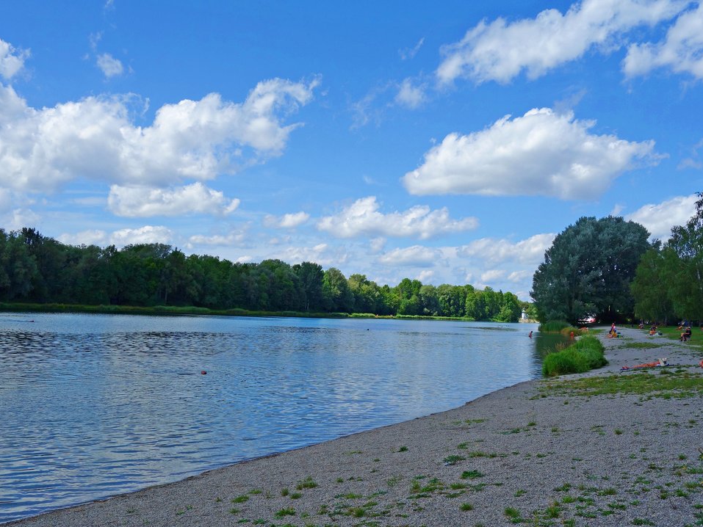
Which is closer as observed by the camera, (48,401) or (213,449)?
(213,449)

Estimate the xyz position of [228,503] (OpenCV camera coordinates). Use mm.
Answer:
(-2097, 4115, 10654)

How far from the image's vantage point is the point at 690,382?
913 inches

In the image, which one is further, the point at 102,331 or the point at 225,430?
the point at 102,331

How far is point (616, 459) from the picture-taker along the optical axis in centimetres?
1130

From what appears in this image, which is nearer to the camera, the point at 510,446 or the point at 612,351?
the point at 510,446

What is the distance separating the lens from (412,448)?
14681 millimetres

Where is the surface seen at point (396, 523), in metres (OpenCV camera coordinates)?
(0.61, 3.55, 8.47)

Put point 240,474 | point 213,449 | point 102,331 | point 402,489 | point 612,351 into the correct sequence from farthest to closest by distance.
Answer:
point 102,331 > point 612,351 > point 213,449 > point 240,474 > point 402,489

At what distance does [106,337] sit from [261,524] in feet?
176

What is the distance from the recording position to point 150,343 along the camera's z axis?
53458 mm

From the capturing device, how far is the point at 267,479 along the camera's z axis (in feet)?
41.1

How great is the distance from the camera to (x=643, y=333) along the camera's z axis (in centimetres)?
7334

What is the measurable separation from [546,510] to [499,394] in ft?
62.6

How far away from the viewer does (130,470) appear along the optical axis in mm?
14396

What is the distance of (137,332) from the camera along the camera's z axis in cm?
6780

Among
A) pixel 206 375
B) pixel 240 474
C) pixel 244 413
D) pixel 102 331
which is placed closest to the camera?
pixel 240 474

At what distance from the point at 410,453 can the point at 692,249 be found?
70255mm

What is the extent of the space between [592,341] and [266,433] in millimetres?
32645

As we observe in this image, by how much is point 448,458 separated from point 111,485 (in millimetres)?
7097

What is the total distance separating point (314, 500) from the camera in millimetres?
10280

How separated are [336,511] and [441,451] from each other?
4947 mm

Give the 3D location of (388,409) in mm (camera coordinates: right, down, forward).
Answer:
(1416, 5644, 23924)
